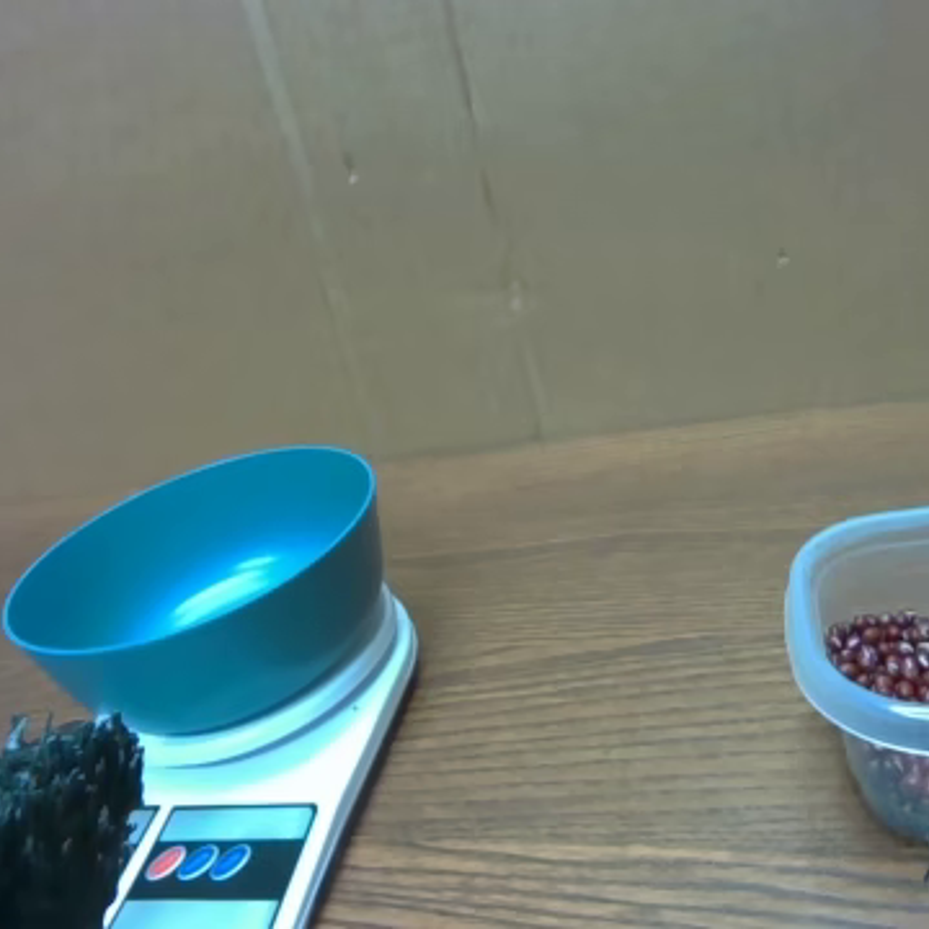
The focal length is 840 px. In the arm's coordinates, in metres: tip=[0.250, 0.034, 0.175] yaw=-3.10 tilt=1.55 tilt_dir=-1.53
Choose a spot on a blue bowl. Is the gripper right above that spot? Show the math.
Blue bowl: at (267, 597)
Going straight down, the gripper lands: below the image
Error right in the image: about -0.130 m
Error up in the image: about 0.197 m
Image right, in the arm's axes = (cos(yaw), sin(yaw)) = (cos(-3.10), sin(-3.10)) = (-0.999, -0.042)
Image up, in the arm's axes = (-sin(yaw), cos(yaw)) = (0.042, -0.999)
Move = error right * image right + error up * image up = -0.130 * (-0.999, -0.042) + 0.197 * (0.042, -0.999) = (0.138, -0.191) m
Goal = tip + move = (0.250, 0.034) + (0.138, -0.191) = (0.388, -0.157) m
Length of the move = sqrt(0.138^2 + (-0.191)^2) = 0.236 m
Lined up (within 0.02 m)? 0.236 >= 0.02, so no
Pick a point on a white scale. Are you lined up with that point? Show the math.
White scale: at (238, 829)
Going straight down, the gripper lands: below the image
Error right in the image: about -0.159 m
Error up in the image: about 0.159 m
Image right, in the arm's axes = (cos(yaw), sin(yaw)) = (cos(-3.10), sin(-3.10)) = (-0.999, -0.042)
Image up, in the arm's axes = (-sin(yaw), cos(yaw)) = (0.042, -0.999)
Move = error right * image right + error up * image up = -0.159 * (-0.999, -0.042) + 0.159 * (0.042, -0.999) = (0.166, -0.152) m
Goal = tip + move = (0.250, 0.034) + (0.166, -0.152) = (0.416, -0.118) m
Length of the move = sqrt(0.166^2 + (-0.152)^2) = 0.225 m
Lined up (within 0.02 m)? 0.225 >= 0.02, so no
